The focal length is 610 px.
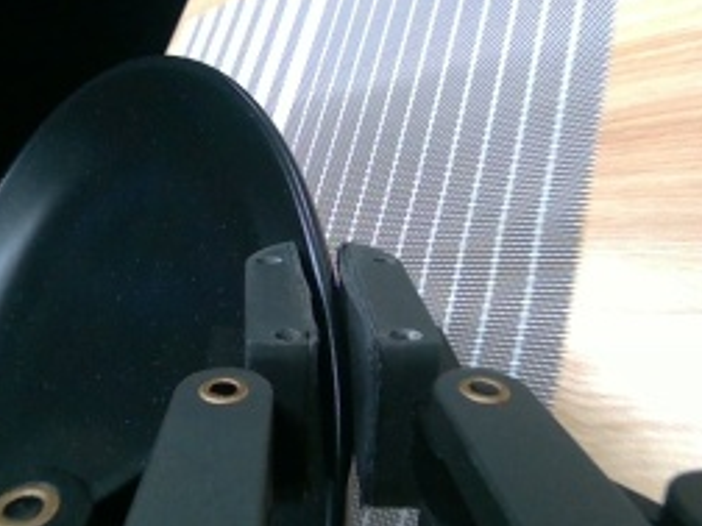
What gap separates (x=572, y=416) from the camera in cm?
17.2

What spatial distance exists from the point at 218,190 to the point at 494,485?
122 mm

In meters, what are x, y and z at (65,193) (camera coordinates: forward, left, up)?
(0.213, 0.107, 0.026)

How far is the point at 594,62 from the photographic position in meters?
0.211

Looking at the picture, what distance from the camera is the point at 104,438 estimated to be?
17.8cm

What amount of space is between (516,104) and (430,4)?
7.9 cm

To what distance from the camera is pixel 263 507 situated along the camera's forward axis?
54mm

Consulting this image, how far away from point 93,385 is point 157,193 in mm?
66

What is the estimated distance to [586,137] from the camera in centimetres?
20.2

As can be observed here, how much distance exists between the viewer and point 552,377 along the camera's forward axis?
0.587ft

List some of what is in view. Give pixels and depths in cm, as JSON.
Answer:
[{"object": "plate", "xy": [110, 301], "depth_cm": 19.2}]

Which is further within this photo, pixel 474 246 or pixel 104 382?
pixel 474 246

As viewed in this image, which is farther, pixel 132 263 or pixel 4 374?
pixel 4 374

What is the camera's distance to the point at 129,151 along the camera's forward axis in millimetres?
192

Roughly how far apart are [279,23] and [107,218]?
191 mm

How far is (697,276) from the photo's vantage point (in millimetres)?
168

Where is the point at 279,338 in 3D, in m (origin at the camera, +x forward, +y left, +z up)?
(0.079, 0.009, -0.010)
